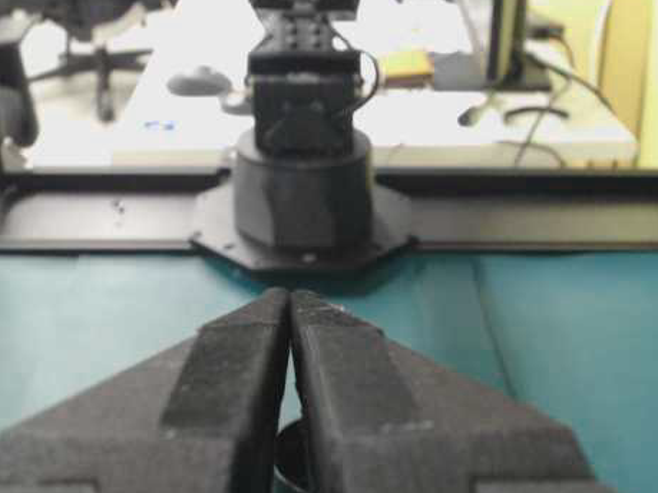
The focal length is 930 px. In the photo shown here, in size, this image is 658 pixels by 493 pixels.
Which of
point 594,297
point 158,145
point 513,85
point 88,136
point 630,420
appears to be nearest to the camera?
point 630,420

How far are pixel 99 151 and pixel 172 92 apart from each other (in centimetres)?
171.6

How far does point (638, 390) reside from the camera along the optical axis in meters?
0.59

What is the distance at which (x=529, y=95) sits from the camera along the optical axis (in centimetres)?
116.1

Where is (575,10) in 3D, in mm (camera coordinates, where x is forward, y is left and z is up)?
(1911, -496, 474)

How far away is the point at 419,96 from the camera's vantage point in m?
1.15

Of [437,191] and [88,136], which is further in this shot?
[88,136]

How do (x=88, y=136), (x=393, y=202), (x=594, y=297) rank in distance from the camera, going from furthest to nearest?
(x=88, y=136) > (x=393, y=202) > (x=594, y=297)

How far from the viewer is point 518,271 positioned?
2.384 feet

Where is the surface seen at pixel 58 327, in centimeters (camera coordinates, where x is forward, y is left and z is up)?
(65.0, 19.0, -5.7)

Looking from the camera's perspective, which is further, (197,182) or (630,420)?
(197,182)

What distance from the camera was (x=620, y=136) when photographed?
104.9cm

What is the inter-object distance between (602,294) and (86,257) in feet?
1.31

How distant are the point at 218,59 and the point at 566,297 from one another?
0.73m

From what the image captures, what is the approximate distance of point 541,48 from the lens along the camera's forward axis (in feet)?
4.62

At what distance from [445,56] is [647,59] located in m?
0.88

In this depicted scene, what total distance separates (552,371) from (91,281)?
0.35 meters

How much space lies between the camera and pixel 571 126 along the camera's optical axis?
1071 mm

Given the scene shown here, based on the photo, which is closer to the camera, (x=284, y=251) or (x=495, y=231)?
(x=284, y=251)

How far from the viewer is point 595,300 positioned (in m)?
0.69

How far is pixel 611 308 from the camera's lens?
0.68 m

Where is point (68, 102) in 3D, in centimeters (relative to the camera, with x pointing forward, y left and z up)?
(314.9, 87.8, 48.4)

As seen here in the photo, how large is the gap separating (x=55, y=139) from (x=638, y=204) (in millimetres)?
2335
